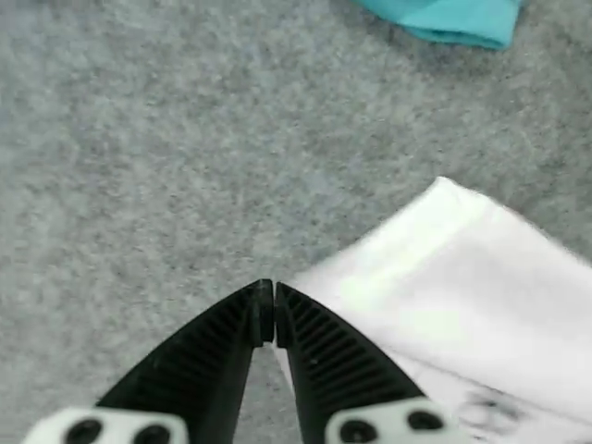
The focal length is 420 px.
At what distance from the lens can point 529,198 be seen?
0.464 feet

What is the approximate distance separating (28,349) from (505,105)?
0.629 ft

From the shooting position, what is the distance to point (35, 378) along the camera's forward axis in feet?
0.541

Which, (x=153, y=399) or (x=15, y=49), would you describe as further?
(x=15, y=49)

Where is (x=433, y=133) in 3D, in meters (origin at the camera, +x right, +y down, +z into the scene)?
(0.048, -0.027, 0.138)

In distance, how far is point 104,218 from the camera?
5.86 inches

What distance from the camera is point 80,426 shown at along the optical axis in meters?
0.072

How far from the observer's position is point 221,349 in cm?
9.9

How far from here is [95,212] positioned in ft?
0.487

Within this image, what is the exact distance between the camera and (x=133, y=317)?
0.157 m

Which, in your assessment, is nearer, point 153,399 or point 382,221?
point 153,399

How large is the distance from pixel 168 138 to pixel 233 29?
0.041 metres

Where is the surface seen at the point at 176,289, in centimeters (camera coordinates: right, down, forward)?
(-4.0, 2.6, 15.4)

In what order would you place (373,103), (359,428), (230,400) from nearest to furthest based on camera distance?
(359,428), (230,400), (373,103)

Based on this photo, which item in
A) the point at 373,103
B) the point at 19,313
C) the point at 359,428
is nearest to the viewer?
the point at 359,428

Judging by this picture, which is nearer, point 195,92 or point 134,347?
point 195,92

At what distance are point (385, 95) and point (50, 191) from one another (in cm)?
11.8

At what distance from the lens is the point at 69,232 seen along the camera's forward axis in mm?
150

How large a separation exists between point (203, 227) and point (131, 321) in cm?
4.7

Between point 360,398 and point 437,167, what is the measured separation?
0.085m

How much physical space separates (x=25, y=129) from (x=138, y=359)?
0.092m

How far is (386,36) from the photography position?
132 mm

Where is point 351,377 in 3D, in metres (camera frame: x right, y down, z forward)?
(0.014, 0.034, 0.089)
